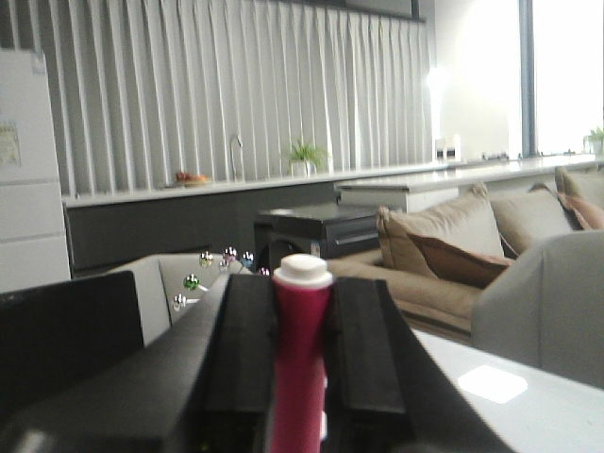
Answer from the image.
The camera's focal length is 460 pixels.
(1) Is the spot at pixel x=2, y=383 farther from the camera than the spot at pixel x=336, y=244?
Solution: no
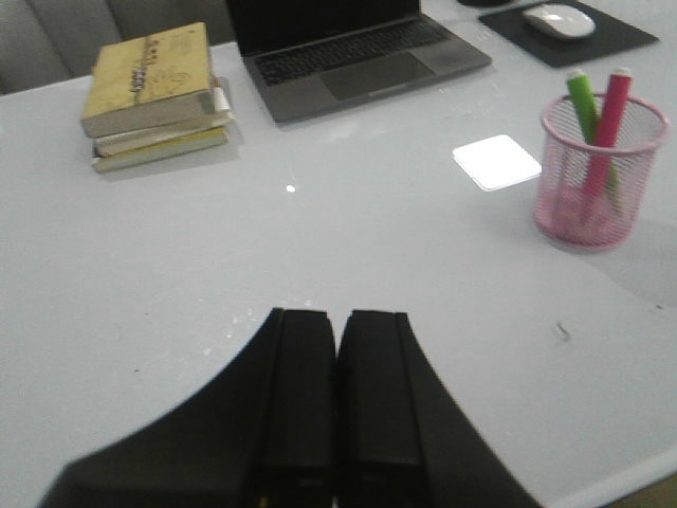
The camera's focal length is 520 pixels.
(2) Is the spot at pixel x=140, y=441 farther from the camera than the spot at pixel x=235, y=268?
Solution: no
